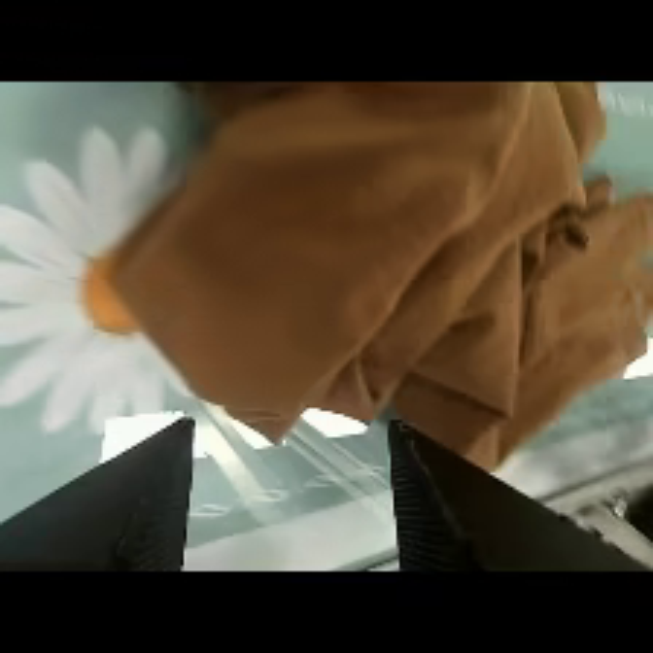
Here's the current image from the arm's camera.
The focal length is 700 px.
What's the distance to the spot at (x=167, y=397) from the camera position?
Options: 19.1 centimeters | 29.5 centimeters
29.5 centimeters

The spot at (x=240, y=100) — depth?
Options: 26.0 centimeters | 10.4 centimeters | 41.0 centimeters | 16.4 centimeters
26.0 centimeters

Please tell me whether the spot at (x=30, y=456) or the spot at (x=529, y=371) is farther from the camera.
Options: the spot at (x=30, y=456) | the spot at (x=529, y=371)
the spot at (x=529, y=371)

